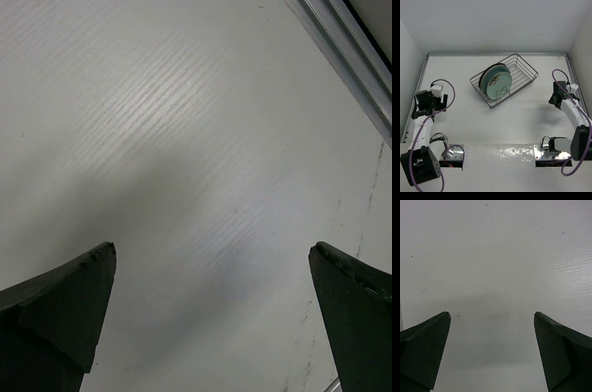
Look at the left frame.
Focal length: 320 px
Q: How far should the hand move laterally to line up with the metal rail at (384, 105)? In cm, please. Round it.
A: 14 centimeters right or so.
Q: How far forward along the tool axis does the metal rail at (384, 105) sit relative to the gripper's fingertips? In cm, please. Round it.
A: 15 centimeters more.
